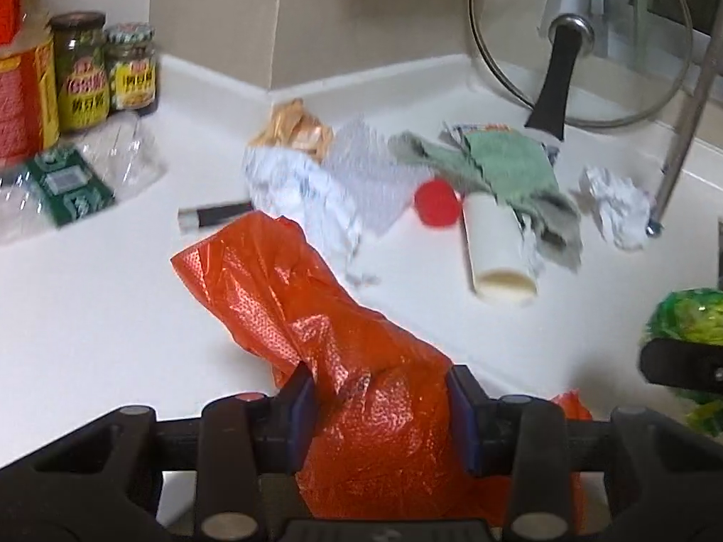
Input: Which side of the plastic bottle located at (x=43, y=197), right or left from the camera's view, can a gripper come in from sideways with no risk of bumping the white tube?
Output: Left
Input: From the camera's viewpoint, on which side of the plastic bottle located at (x=43, y=197) is the white tube located: left or right?
Output: Right
Input: In a list sorted by decreasing x-coordinate, would an object exactly at the image centre come after or before the green cloth located at (x=506, y=167)?
Output: After
